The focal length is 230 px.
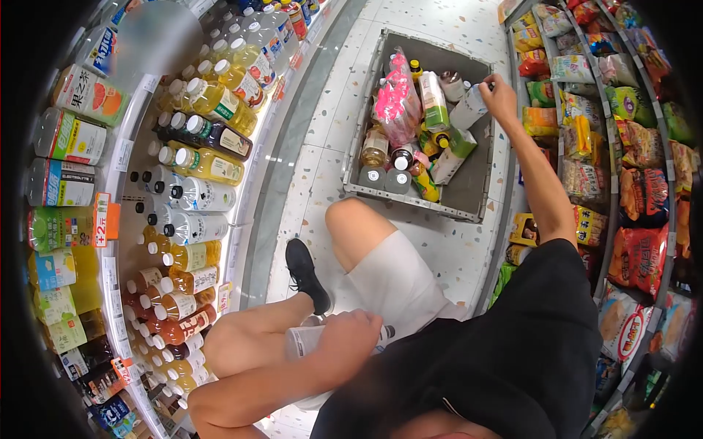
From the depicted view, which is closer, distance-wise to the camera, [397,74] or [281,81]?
[397,74]

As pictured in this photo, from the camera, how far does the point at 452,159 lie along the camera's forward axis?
0.713 metres

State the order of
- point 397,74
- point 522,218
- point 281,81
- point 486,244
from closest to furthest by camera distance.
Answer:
1. point 397,74
2. point 281,81
3. point 522,218
4. point 486,244

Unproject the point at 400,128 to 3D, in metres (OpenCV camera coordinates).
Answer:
(0.101, -0.259, 0.579)

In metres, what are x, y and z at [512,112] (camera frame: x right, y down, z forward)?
(0.356, -0.264, 0.404)

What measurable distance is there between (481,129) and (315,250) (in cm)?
75.3

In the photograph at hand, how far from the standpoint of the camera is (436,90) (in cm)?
65.1

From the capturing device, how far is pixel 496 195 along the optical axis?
88.2cm

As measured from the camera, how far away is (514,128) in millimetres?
397

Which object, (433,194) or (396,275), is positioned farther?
(433,194)

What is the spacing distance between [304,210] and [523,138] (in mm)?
774

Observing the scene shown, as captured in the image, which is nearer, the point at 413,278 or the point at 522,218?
the point at 413,278

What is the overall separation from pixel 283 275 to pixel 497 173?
3.404 ft

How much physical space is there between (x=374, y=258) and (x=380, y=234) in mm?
64

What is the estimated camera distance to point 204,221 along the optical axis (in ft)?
1.568

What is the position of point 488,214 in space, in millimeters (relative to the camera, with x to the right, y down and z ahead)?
(544, -36, 881)

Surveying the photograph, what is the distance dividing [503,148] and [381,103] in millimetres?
721

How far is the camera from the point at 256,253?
0.863 meters

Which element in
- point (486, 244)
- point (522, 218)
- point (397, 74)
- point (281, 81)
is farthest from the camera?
point (486, 244)

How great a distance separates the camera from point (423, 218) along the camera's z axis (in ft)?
2.848

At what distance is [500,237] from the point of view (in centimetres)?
86.3

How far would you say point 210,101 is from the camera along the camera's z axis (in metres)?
0.403

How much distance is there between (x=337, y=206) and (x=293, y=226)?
340 mm
